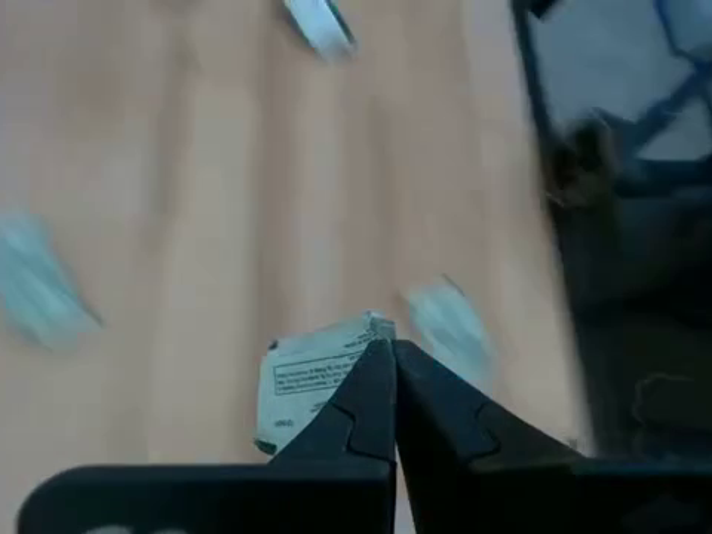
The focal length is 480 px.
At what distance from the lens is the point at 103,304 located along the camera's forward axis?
0.200m

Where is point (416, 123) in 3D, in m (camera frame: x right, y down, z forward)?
(0.036, -0.087, 0.294)

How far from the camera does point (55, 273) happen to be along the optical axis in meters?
0.194

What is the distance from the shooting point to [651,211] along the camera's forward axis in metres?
0.280

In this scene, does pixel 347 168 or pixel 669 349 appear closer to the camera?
pixel 347 168

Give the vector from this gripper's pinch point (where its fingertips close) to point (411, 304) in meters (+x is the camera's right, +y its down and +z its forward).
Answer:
(0.021, -0.001, 0.138)

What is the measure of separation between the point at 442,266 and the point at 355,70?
13.2cm

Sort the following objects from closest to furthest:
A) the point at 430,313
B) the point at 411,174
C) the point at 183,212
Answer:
the point at 183,212
the point at 430,313
the point at 411,174

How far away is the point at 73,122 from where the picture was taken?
22.3 centimetres

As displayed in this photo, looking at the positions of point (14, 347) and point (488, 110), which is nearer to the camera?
point (14, 347)

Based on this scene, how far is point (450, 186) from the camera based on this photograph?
0.937 feet

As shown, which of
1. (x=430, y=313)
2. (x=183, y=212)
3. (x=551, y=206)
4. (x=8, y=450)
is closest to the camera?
(x=8, y=450)

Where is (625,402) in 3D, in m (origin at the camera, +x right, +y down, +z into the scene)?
(0.152, 0.077, 0.273)

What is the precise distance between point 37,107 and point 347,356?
0.672ft

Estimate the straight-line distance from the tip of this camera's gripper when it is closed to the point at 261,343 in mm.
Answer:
119

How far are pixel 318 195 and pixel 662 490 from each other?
0.229 m

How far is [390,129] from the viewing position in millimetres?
286

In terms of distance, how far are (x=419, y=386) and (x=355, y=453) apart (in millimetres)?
24

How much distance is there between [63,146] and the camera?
0.713 ft

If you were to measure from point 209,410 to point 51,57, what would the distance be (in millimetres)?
189

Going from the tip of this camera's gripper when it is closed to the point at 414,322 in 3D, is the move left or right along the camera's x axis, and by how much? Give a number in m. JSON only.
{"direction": "right", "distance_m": 0.023}

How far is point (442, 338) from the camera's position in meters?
0.245

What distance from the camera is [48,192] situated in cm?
20.8

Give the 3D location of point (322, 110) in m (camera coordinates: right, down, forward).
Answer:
(-0.019, -0.089, 0.274)

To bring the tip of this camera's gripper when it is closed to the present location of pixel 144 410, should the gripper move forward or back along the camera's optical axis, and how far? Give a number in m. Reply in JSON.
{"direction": "forward", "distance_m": 0.082}

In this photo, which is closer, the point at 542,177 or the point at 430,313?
the point at 430,313

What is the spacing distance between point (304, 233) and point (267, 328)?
0.174ft
